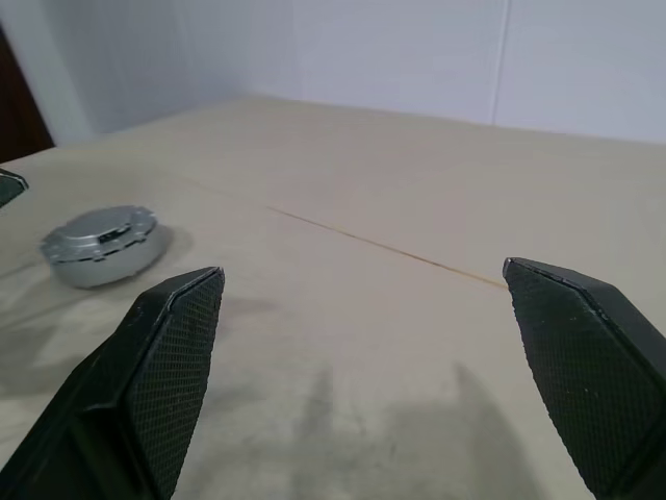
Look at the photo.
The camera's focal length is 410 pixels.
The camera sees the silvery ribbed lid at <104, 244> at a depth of 27.8 centimeters.
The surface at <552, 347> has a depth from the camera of 8.1 centimeters.
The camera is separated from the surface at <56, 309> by 27.8 centimeters.
